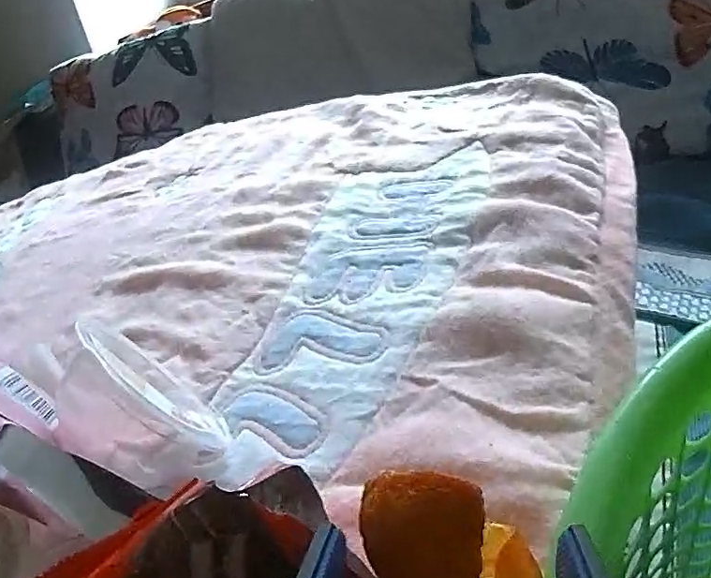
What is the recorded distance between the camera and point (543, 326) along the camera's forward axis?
199 mm

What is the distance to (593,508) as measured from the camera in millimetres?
124

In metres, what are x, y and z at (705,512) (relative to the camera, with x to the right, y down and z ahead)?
(0.150, 0.093, 0.202)

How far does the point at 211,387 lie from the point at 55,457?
0.091 metres

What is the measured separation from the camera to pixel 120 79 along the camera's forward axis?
1248 millimetres

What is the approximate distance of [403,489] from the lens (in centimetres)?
11.3

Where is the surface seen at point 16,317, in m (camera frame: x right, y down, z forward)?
(-0.255, 0.009, 0.378)

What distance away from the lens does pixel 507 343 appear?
0.198 metres

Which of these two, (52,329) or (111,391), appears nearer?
(111,391)

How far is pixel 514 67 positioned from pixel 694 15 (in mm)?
355

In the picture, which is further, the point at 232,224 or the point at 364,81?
the point at 364,81

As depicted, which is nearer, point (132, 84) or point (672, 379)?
point (672, 379)

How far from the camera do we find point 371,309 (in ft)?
0.805

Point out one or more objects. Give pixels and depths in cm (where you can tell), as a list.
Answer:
- clear plastic cup (146,389)
- orange peel (446,554): 10.3 cm

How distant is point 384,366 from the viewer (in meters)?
0.212

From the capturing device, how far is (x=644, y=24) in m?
0.866

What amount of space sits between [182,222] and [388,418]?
26.0cm

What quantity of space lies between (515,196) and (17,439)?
249 millimetres
